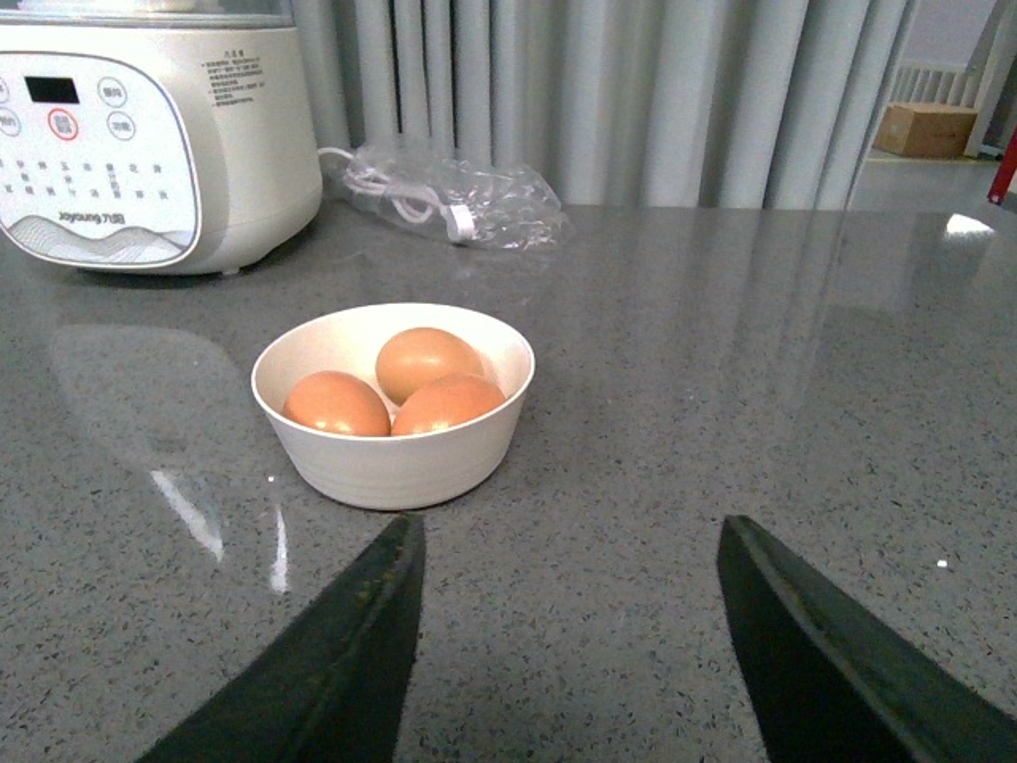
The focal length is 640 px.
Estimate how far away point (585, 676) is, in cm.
19.7
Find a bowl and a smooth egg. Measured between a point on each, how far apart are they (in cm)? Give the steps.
Bowl: pixel (415, 469), depth ~ 23.5 cm
Smooth egg: pixel (329, 401), depth ~ 25.5 cm
Offset across the image ~ 4.5 cm
Depth offset = 25.5 - 23.5 = 2.0 cm
Total distance = sqrt(offset across the image**2 + depth offset**2) = sqrt(4.5**2 + 2.0**2) = 4.9 cm
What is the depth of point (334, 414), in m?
0.250
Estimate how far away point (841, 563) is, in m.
0.240
